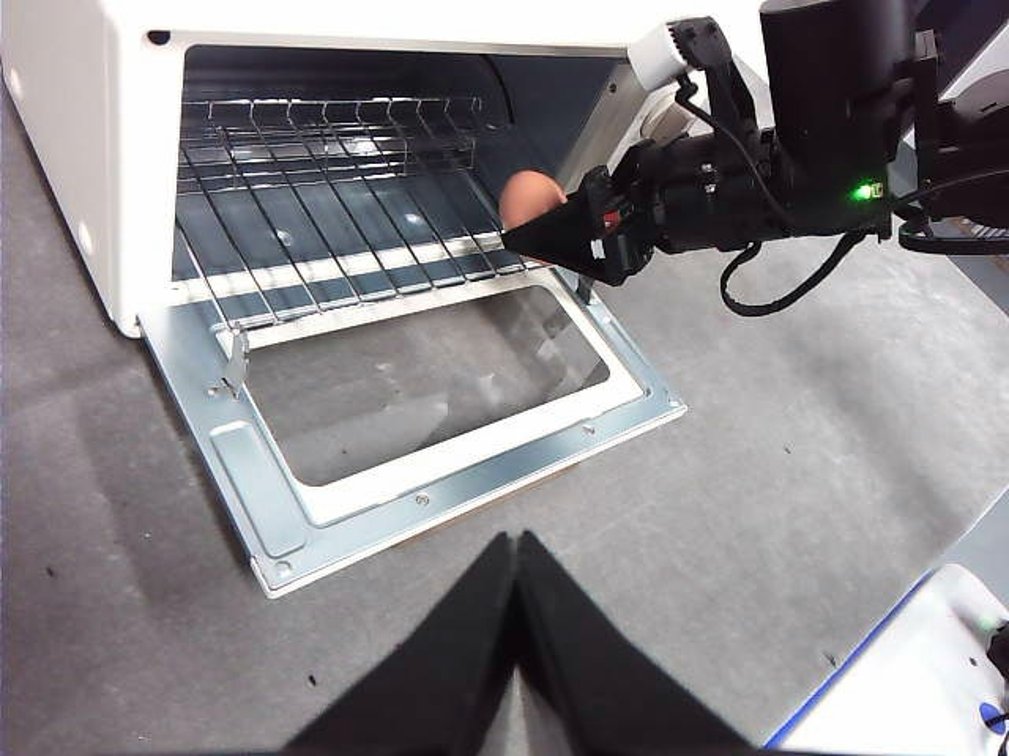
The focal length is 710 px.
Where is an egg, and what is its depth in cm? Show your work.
Position in the image: (532, 196)
Opposite edges: (499, 209), (555, 181)
Span in pixels = √((555 − 499)² + (209 − 181)²) = 63 px
Real span ≈ 4.1 cm
Depth = focal length × real span ÷ span in pixels = 710 × 4.1 ÷ 63 = 46.2 cm
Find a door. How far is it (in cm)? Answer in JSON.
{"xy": [410, 394], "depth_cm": 45.3}
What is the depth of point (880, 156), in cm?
31.2
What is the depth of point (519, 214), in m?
0.456
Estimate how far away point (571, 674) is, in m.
0.075
